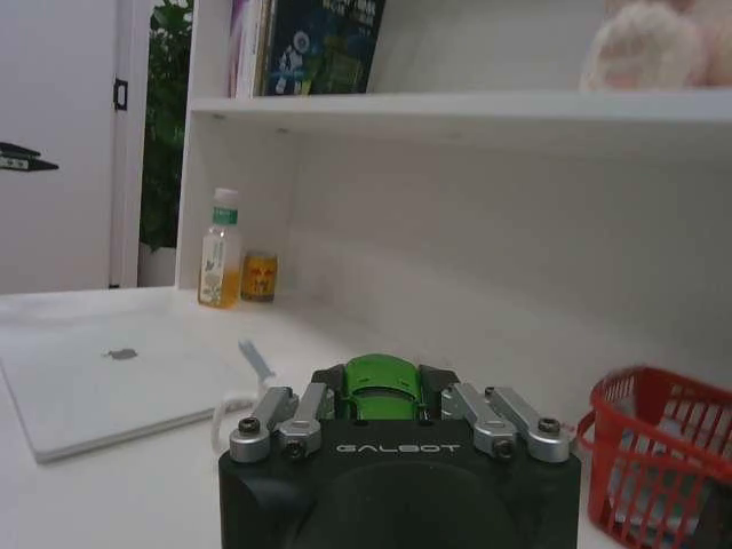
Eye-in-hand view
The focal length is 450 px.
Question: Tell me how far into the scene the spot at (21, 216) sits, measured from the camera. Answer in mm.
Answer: It's roughly 1821 millimeters from the lens.

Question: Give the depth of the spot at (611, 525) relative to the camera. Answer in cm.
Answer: Its depth is about 37.4 centimeters.

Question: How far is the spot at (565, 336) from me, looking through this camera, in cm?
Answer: It's about 56.0 centimeters away.

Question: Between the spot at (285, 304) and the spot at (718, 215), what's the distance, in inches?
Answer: Around 26.4 inches, point to point.

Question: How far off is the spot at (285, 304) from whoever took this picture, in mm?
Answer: Estimated at 871 millimeters.

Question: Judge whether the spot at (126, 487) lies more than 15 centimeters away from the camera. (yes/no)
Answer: yes

